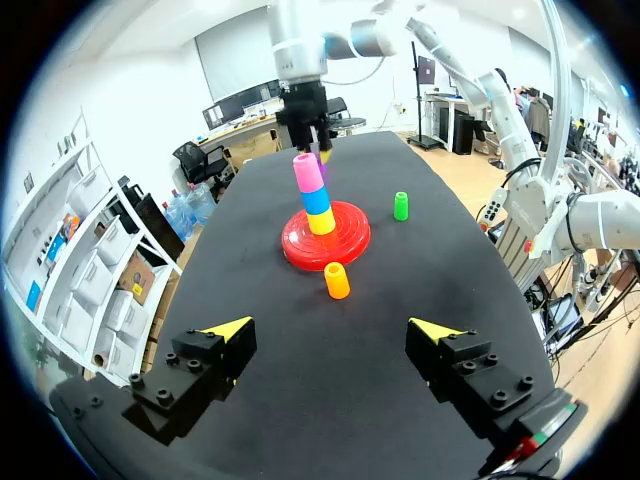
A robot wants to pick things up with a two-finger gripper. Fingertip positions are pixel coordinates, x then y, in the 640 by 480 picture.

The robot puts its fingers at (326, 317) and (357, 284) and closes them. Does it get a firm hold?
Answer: No

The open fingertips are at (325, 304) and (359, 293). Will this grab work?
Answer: No

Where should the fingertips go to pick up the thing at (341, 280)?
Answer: [[321, 288], [353, 278]]

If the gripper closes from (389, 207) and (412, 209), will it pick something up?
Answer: Yes

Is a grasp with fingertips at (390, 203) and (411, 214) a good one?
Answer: Yes

